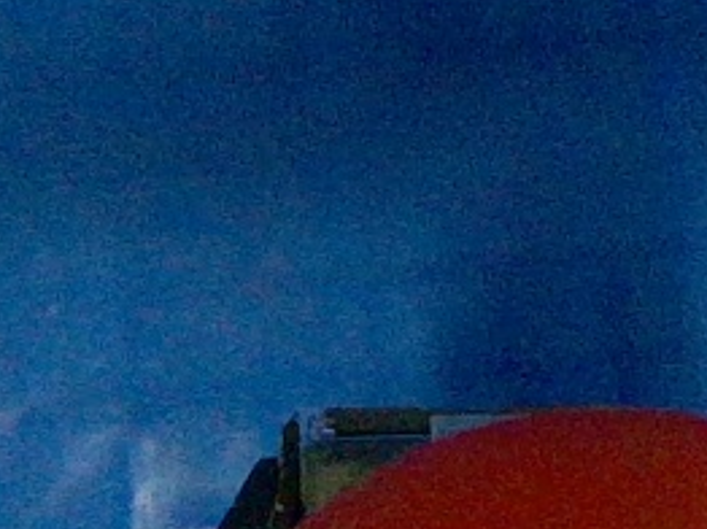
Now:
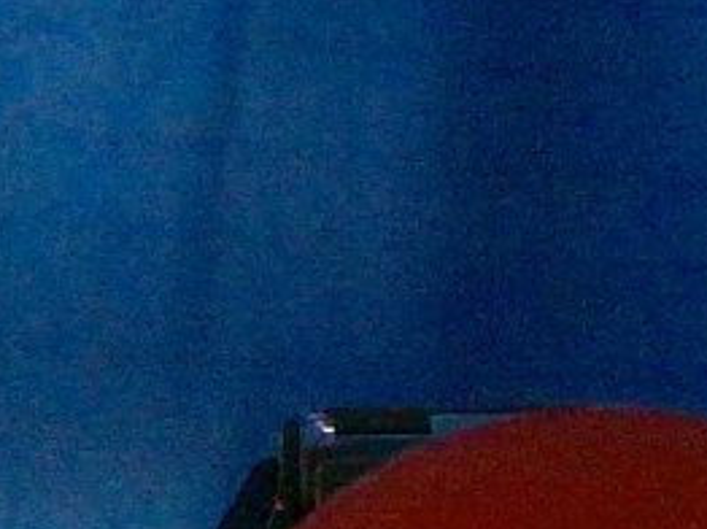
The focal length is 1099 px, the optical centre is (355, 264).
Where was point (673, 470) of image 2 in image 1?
on the gripper
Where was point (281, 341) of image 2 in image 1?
[194, 51]
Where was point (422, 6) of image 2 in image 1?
out of view
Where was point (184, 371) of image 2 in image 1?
[105, 90]
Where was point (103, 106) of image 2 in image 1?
out of view
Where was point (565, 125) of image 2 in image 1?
out of view
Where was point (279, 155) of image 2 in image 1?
out of view
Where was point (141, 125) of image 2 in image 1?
out of view
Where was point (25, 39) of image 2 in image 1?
out of view
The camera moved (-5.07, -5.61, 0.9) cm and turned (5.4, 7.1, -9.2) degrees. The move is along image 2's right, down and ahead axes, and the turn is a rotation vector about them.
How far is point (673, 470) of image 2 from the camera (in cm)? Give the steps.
Match in image 1: it moves with the camera, so can't triangulate
Estimated depth: about 6.6 cm
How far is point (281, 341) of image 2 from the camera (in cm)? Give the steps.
Match in image 1: (194, 51)
Lens distortion: small
Without the rotation = (194, 51) rotated by (-5.4, -7.1, 9.2) degrees = (84, 119)
Parallax in y = 119 - 341 = -222 px
Pixels from centre = 119 - 264 = -145 px
Depth = (focal length * move down - pixels from centre * move ahead) / parallax = (1099 * (-5.61) - (-145) * 0.9) / (-222) = (-6165.39 - (-130.5)) / (-222) = -6034.89 / (-222) = 27.2 cm
